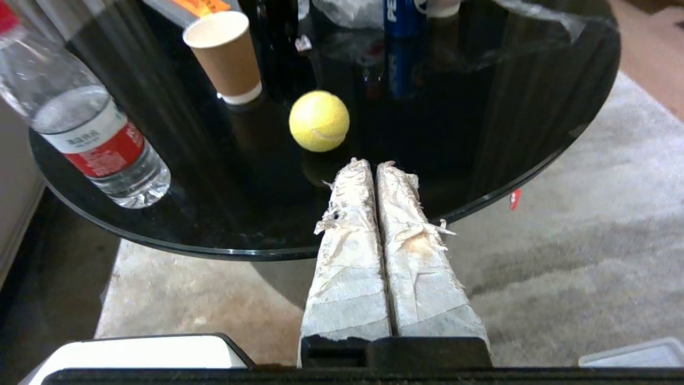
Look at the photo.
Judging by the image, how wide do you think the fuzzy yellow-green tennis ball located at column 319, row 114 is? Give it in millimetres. It measures about 64 millimetres.
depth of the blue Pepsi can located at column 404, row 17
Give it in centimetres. Depth: 49.7 centimetres.
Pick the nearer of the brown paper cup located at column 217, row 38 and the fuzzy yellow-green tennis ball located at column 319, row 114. The closer one is the fuzzy yellow-green tennis ball.
